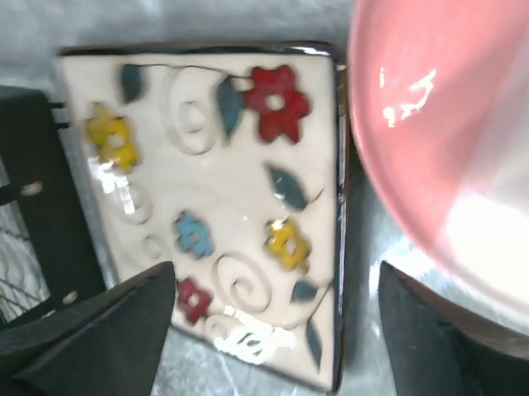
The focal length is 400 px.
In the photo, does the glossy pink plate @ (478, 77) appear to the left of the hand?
no
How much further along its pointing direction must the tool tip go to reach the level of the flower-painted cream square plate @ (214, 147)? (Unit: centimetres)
10.0
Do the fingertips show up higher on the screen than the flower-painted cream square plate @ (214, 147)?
no
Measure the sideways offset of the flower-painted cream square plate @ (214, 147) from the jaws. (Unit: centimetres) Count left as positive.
+3.9
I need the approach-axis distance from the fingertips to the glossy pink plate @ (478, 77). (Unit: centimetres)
5.8
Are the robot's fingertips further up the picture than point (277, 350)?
yes
